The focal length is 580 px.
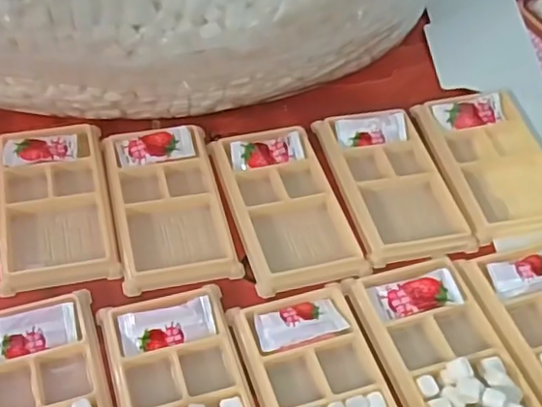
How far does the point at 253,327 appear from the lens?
1.181 feet

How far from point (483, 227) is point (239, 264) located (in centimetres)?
17.9

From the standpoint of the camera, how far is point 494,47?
1.843ft

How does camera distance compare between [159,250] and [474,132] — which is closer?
[159,250]

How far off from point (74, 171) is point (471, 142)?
31.0 centimetres

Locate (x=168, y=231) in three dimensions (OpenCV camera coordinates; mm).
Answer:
(-73, 20, 404)

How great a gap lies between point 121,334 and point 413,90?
1.084ft

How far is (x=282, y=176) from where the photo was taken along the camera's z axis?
0.445 m

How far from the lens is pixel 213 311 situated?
36.1 cm

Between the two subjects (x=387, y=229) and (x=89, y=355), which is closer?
(x=89, y=355)

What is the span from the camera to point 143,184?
0.423m

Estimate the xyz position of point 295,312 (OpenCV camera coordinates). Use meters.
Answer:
(0.014, 0.070, 0.371)

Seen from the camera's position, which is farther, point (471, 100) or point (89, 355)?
point (471, 100)

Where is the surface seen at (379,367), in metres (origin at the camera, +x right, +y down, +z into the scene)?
(0.065, 0.102, 0.364)

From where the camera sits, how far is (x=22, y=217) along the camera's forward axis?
389 millimetres

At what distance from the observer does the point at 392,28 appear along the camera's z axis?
1.651ft

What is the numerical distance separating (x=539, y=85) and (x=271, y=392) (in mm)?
359

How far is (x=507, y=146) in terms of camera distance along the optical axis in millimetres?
482

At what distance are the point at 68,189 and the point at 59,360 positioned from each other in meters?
0.133

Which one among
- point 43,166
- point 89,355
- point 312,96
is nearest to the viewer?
point 89,355

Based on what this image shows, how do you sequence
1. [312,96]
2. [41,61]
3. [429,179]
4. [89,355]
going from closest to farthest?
[89,355] → [41,61] → [429,179] → [312,96]

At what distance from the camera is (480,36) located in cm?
57.1

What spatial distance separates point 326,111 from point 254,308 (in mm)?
198
